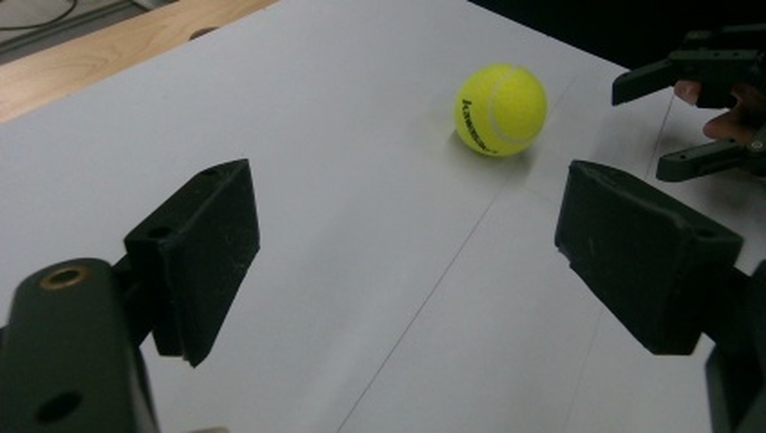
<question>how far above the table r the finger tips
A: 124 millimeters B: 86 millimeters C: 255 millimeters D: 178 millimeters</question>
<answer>A: 124 millimeters</answer>
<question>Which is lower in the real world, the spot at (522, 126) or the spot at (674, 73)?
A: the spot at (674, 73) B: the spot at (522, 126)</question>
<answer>B: the spot at (522, 126)</answer>
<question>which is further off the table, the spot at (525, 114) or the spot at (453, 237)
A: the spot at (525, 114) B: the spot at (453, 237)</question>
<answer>A: the spot at (525, 114)</answer>
